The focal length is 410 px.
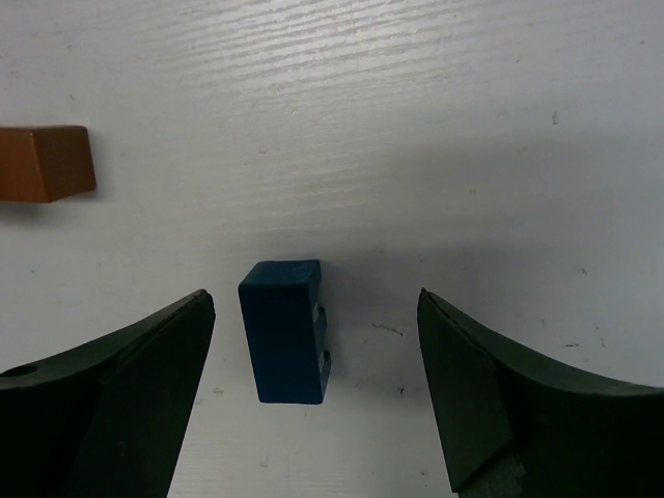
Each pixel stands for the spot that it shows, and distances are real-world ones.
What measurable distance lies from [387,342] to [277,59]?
135 mm

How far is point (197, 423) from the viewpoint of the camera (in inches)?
9.24

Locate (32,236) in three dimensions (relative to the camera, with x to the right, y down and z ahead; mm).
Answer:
(-153, -10, 205)

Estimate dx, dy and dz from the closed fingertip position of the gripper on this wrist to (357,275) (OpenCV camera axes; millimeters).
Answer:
(18, -7, 38)

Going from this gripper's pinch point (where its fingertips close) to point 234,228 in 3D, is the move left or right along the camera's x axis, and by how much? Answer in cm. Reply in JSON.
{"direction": "left", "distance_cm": 3.9}

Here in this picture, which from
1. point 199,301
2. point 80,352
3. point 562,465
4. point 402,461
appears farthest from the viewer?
point 402,461

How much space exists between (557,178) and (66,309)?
24.8cm

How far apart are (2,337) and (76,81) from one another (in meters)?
0.157

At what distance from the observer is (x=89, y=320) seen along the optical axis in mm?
219

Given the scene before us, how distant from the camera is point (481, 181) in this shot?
16.6cm

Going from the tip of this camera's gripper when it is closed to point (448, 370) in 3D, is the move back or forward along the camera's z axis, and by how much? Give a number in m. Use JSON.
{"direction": "back", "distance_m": 0.040}

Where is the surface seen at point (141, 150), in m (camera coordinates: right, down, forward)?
(-0.086, -0.047, 0.181)

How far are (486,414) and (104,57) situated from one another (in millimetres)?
194

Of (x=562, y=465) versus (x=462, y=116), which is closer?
(x=562, y=465)

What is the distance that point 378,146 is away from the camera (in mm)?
167

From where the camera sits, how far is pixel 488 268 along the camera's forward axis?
17.8cm

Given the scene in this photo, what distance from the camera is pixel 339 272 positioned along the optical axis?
188mm

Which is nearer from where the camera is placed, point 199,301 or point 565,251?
point 199,301

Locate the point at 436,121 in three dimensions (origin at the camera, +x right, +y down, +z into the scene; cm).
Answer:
(4.1, -5.3, 16.0)

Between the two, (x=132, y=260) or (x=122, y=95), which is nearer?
(x=122, y=95)

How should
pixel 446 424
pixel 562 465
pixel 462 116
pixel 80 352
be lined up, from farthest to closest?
pixel 462 116, pixel 446 424, pixel 80 352, pixel 562 465

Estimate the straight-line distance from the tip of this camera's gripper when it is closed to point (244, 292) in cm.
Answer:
3.4

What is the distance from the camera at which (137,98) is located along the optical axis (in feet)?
0.569

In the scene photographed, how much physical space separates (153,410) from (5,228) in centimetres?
17.1

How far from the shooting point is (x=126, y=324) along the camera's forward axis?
216 millimetres

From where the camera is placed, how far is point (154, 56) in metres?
0.167

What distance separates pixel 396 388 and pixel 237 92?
15.8cm
